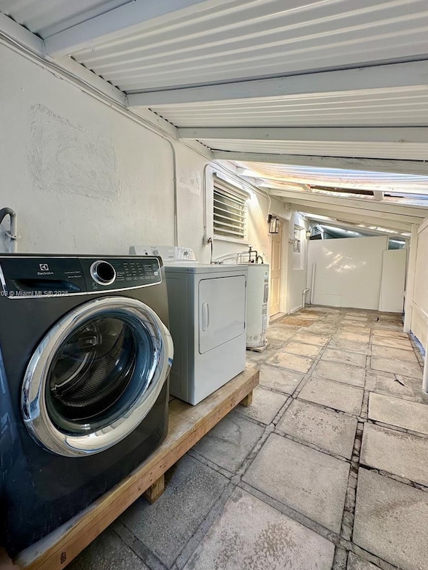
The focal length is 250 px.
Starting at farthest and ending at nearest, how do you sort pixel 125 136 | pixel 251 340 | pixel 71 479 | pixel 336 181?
pixel 251 340 > pixel 336 181 > pixel 125 136 > pixel 71 479

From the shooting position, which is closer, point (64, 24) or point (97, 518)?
point (97, 518)

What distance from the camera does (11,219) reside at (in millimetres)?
1401

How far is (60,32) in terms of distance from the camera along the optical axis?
1.39 meters

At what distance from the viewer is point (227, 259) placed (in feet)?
12.3

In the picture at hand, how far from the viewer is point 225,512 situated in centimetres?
125

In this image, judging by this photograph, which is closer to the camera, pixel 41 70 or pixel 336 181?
pixel 41 70

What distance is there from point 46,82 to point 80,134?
30 cm

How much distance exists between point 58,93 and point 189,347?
1839 mm

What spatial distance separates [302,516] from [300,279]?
6.11 meters

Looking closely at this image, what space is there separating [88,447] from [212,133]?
8.35 ft

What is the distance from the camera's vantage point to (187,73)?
5.21ft

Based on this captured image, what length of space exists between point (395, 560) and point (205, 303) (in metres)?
1.50

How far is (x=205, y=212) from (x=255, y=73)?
169cm

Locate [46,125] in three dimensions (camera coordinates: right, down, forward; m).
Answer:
(-1.05, -1.00, 1.56)

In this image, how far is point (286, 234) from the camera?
598cm

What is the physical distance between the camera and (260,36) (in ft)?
3.98

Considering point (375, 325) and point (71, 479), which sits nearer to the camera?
point (71, 479)

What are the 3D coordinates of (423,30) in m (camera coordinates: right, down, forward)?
(0.84, -1.02, 1.06)

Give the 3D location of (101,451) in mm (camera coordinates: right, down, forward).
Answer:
(-470, 698, 997)

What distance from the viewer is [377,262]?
664cm

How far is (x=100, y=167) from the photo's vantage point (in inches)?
73.9

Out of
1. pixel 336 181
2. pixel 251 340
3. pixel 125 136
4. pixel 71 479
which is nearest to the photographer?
pixel 71 479
